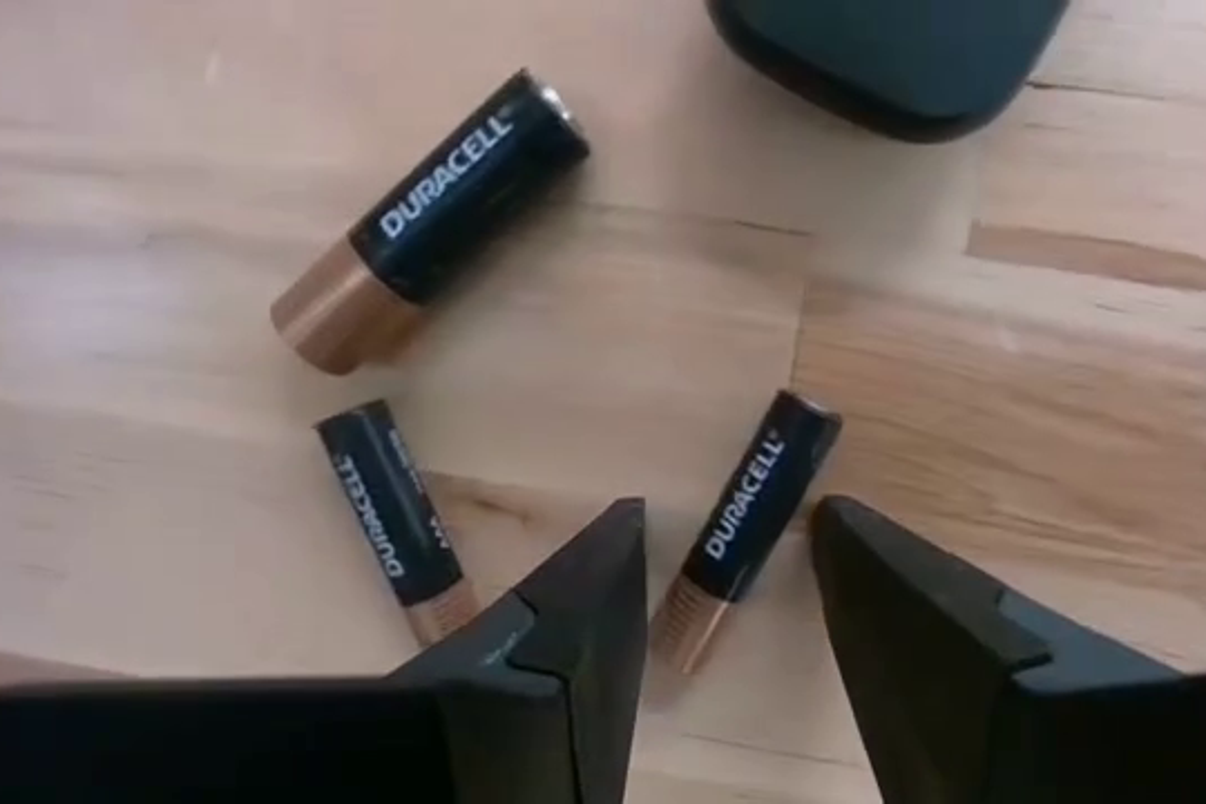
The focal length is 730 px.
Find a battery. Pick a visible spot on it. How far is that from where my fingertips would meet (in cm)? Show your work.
Where the fingertips would meet: pixel (746, 527), depth ≈ 10.9 cm
Battery: pixel (347, 316), depth ≈ 9.5 cm
Ahead = object depth - fingertip depth = 9.5 - 10.9 = -1.4 cm
Right of the fingertips ≈ -5.4 cm
Down from the fingertips ≈ -3.0 cm
Straight-line distance = √(ahead² + right² + down²) = √((-1.4)² + (-5.4)² + (-3.0)²) = 6.3 cm
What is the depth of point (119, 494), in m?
0.106
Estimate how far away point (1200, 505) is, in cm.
10.0
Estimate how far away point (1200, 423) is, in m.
0.098
